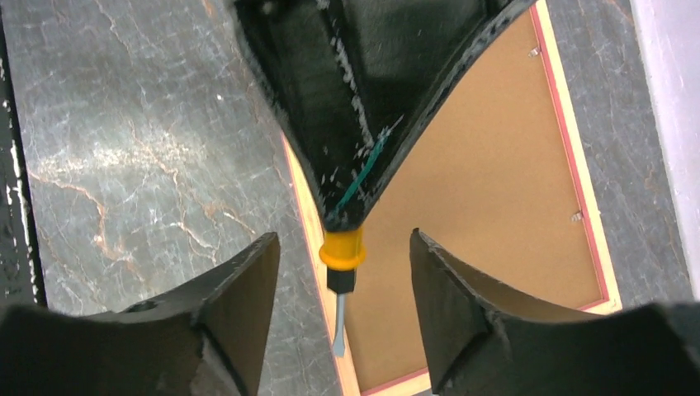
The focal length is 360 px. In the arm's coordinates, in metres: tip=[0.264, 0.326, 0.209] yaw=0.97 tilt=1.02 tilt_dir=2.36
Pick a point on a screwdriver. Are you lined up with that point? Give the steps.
Screwdriver: pixel (343, 253)
Spot straight below the gripper: (344, 239)
Gap right in the image ≈ -0.004 m
Gap up in the image ≈ -0.005 m
Image right, in the arm's axes = (cos(yaw), sin(yaw)) = (cos(0.97), sin(0.97)) = (0.565, 0.825)
Image up, in the arm's axes = (-sin(yaw), cos(yaw)) = (-0.825, 0.565)
Move = gap right × image right + gap up × image up = -0.004 × (0.565, 0.825) + (-0.005) × (-0.825, 0.565) = (0.002, -0.006) m
Goal = tip + move = (0.264, 0.326) + (0.002, -0.006) = (0.266, 0.320) m
Distance to move = √(0.002² + (-0.006)²) = 0.006 m
Lined up (within 0.02 m)? 0.006 < 0.02, so yes
